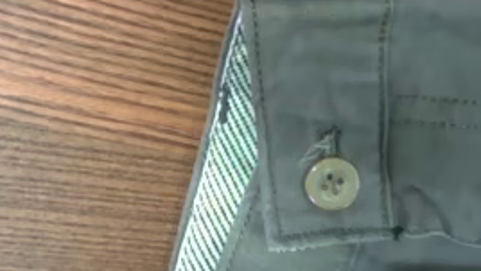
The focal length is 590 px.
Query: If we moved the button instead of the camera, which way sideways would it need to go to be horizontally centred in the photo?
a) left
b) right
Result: a
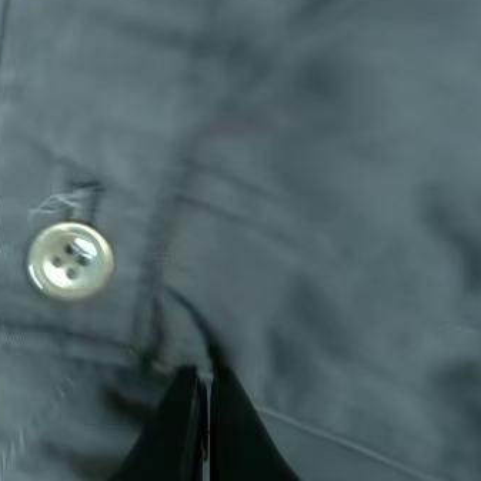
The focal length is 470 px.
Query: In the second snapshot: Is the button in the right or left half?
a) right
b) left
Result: b
